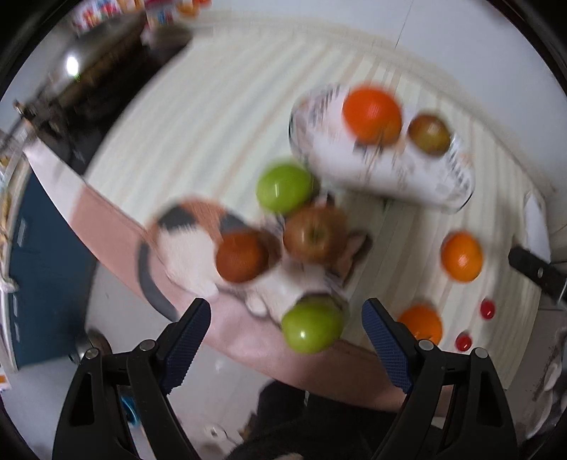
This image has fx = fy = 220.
Prompt: Verify: the green apple at pixel column 314, row 324 has smaller depth from the camera than the cat-shaped mat at pixel column 184, row 241. Write 1 for yes and 0 for no.
Response: 1

Prompt: Estimate depth: the table at pixel column 213, row 142. Answer in centimeters. Round it. Answer in a sentence.
Response: The table at pixel column 213, row 142 sits 27 centimeters from the camera.

Prompt: Please tell me the depth of the spot at pixel column 409, row 247 as seen from the camera. Answer in centimeters. Round it. Answer in a sentence.
Response: Along the camera's viewing axis, the spot at pixel column 409, row 247 is 24 centimeters out.

Prompt: What's nearer the camera in this picture, the spot at pixel column 446, row 251 or the spot at pixel column 129, row 96? Answer in a sentence.
Response: When the spot at pixel column 446, row 251 and the spot at pixel column 129, row 96 are compared by distance to the camera, the closer is the spot at pixel column 446, row 251.

Prompt: What's the camera depth reading for the spot at pixel column 218, row 227, in centimeters? Round it. Answer in a sentence.
Response: In camera coordinates, the spot at pixel column 218, row 227 has a depth of 25 centimeters.

Prompt: Where along the depth axis is the spot at pixel column 102, row 177, counting from the camera, in centimeters? Round it. Answer in a sentence.
Response: The spot at pixel column 102, row 177 has a depth from the camera of 27 centimeters.

Prompt: Which has more distance from the camera: the spot at pixel column 298, row 344 or the spot at pixel column 243, row 343? Answer in a sentence.
Response: As for the spot at pixel column 243, row 343 and the spot at pixel column 298, row 344, the farther away is the spot at pixel column 243, row 343.

